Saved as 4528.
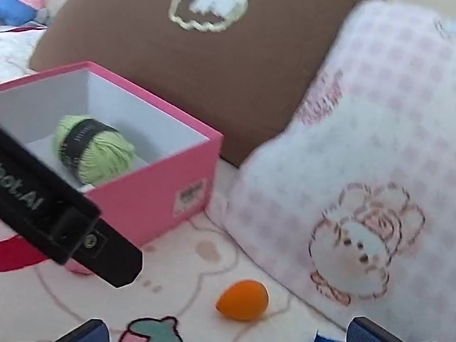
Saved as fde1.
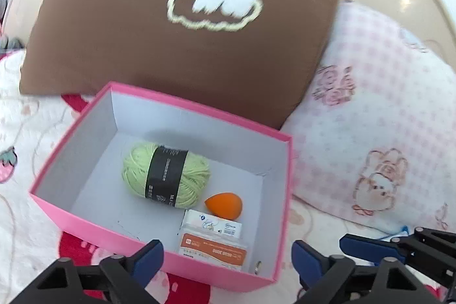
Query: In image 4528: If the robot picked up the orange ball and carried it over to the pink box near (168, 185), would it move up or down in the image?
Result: up
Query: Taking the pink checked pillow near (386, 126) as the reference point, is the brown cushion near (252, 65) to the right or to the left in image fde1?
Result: left
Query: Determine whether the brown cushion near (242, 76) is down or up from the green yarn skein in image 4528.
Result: up
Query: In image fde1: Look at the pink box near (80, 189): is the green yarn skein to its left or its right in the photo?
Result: right
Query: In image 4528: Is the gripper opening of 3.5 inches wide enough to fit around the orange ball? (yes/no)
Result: Yes.
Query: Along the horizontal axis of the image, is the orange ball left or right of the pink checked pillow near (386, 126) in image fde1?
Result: left
